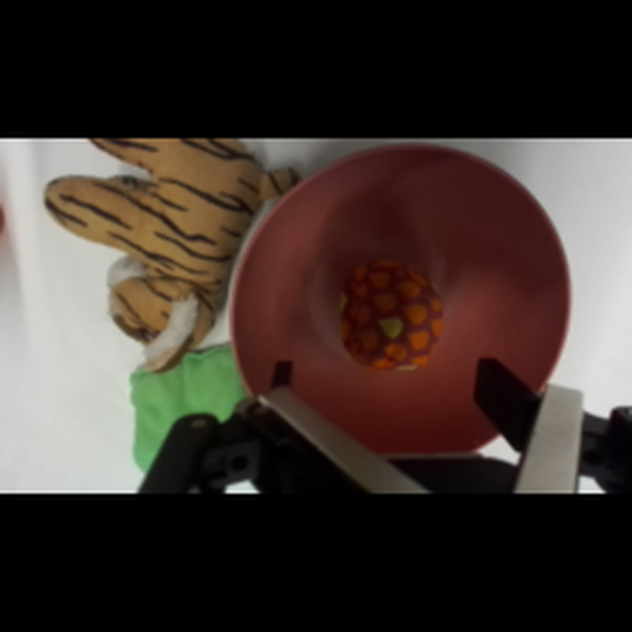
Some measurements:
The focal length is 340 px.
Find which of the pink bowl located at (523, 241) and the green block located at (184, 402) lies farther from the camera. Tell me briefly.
Farther: the green block

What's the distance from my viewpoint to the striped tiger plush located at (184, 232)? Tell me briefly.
That's 161mm.

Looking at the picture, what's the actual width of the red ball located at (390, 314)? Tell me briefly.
I'd say 64mm.

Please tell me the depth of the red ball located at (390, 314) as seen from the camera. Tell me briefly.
Depth: 218mm.

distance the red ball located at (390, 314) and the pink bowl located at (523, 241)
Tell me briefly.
Just about 82mm.

